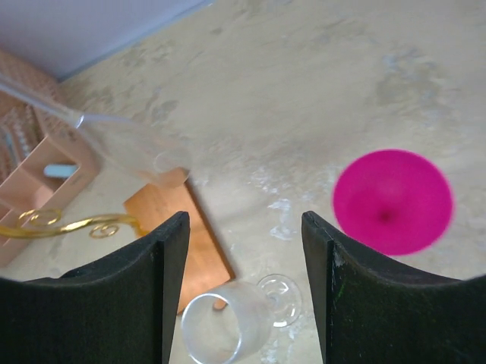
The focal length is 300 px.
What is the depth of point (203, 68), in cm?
53.8
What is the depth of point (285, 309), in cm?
39.4
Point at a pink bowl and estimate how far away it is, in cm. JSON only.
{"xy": [393, 204], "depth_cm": 26.8}
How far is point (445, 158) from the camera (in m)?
0.359
